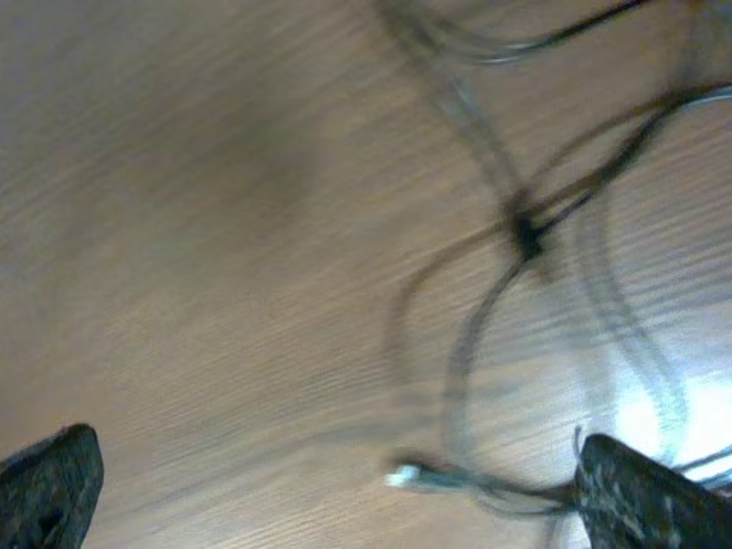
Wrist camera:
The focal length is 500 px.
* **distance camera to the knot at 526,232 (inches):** 8.5
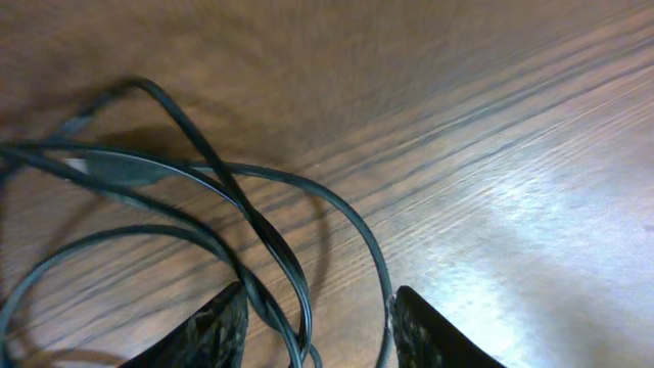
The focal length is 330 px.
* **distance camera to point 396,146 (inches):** 5.9
